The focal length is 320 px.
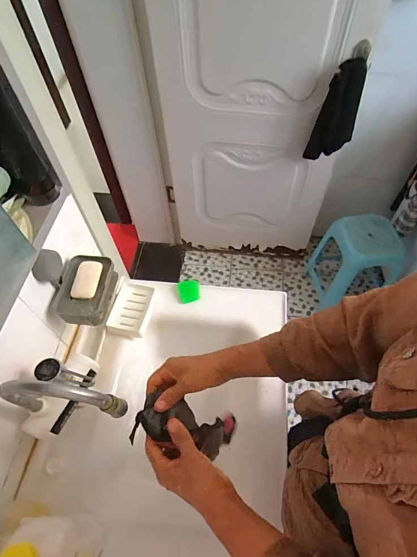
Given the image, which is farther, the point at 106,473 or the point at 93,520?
the point at 106,473

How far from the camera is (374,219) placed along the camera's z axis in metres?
1.395

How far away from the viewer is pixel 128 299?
0.765 metres

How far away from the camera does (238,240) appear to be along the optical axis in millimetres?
1789

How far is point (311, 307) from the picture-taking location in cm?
164.8

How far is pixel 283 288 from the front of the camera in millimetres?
1732

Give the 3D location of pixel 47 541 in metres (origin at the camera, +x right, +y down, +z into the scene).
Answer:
(-0.216, 0.354, 0.402)

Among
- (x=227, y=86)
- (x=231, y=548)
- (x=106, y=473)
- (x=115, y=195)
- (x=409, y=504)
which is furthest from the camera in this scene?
(x=115, y=195)

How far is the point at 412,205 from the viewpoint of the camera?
1.241 meters

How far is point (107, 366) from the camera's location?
706 mm

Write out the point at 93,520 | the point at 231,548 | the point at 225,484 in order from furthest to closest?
1. the point at 93,520
2. the point at 225,484
3. the point at 231,548

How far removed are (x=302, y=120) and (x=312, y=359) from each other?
108.3 centimetres

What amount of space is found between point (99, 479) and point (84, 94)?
1541 mm

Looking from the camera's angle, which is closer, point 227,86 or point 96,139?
point 227,86

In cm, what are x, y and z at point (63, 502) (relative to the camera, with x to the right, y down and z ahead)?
(-24.2, 37.6, 50.7)

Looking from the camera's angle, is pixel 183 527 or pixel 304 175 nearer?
pixel 183 527

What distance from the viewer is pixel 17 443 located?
53.1 cm

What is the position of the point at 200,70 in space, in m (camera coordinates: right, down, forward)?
(-0.021, -0.692, 1.153)

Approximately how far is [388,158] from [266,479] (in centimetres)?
154.7

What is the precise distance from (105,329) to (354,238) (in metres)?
1.086

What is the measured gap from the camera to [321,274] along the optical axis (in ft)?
5.818

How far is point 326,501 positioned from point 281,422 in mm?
311

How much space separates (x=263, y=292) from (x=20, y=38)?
62.8 centimetres
